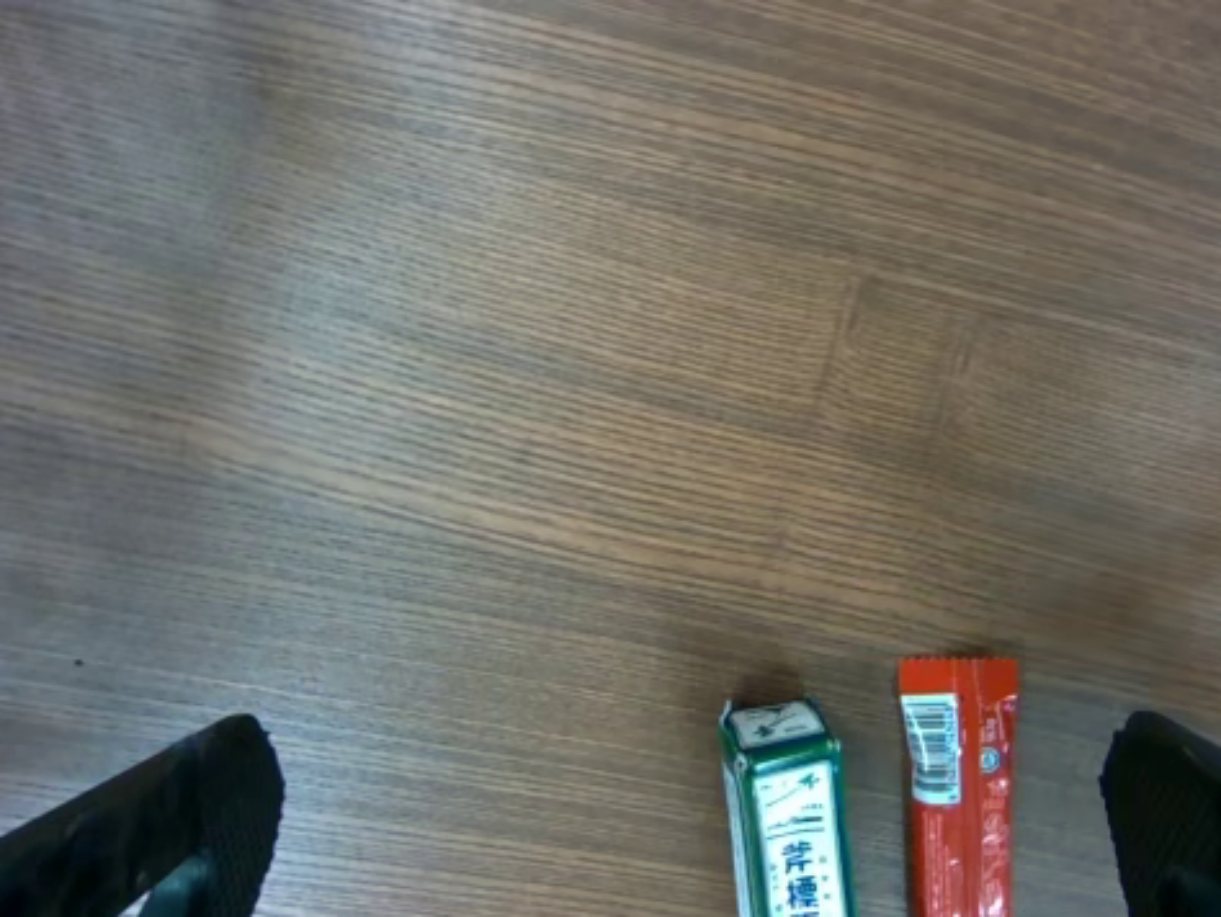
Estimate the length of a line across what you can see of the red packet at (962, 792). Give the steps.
Actual size ≈ 3.0 cm
Edge pixels: (913, 792), (1011, 792)
Apparent size = 1011 - 913 = 98 px
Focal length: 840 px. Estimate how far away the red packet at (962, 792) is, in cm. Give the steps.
Depth = focal length * actual size / apparent size = 840 * 3.0 / 98 = 25.7 cm
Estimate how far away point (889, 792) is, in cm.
25.6
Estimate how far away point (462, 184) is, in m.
0.223
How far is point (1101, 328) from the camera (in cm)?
24.6
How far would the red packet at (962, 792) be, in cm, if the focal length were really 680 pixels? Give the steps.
Depth = focal length * actual size / apparent size = 680 * 3.0 / 98 = 20.8 cm
